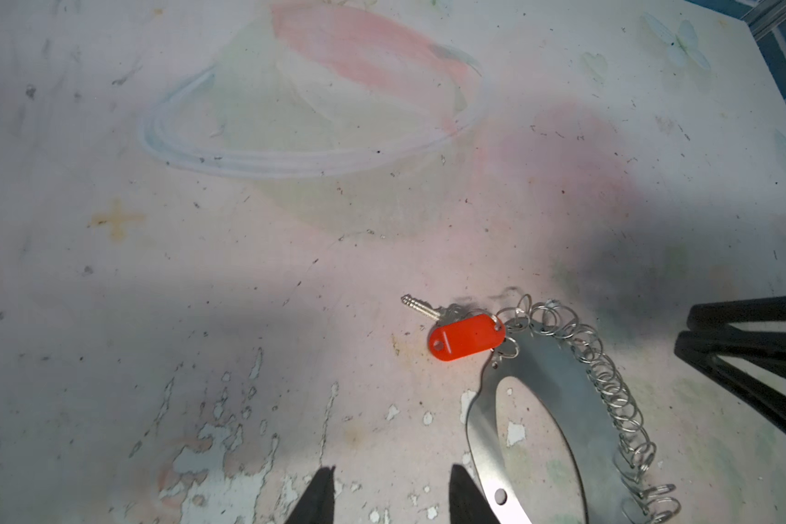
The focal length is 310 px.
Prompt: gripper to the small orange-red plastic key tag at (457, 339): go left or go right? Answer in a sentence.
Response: From the hand's current position, the small orange-red plastic key tag at (457, 339) is to the right.

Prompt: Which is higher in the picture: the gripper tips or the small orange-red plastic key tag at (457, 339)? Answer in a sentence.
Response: The small orange-red plastic key tag at (457, 339) is higher in the picture.

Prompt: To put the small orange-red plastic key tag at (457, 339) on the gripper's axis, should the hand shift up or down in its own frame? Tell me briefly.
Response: You'd move down.

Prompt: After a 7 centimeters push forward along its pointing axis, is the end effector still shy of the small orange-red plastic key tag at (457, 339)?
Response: yes

